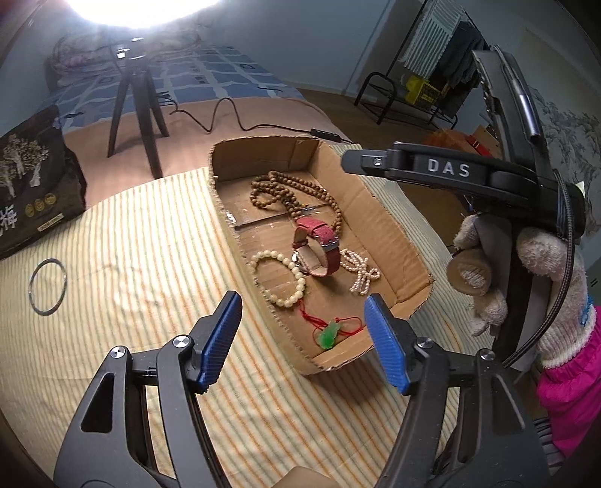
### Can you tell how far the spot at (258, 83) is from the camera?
About 626 millimeters

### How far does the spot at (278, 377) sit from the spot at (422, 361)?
About 154 millimeters

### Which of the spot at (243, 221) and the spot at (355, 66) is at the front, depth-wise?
The spot at (243, 221)

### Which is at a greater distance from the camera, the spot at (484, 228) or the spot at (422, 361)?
The spot at (484, 228)

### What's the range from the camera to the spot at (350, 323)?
About 229 millimeters

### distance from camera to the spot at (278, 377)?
About 181 millimeters

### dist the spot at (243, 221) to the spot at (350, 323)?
About 164 millimeters

